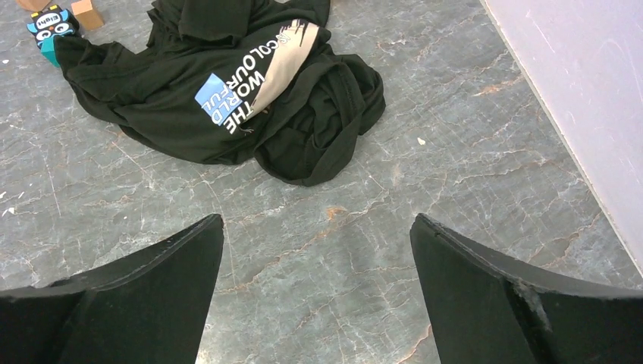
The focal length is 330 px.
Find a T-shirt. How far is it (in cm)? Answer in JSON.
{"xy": [237, 90], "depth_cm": 30.4}
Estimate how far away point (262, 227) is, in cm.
32.1
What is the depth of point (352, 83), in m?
0.322
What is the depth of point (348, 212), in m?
0.325
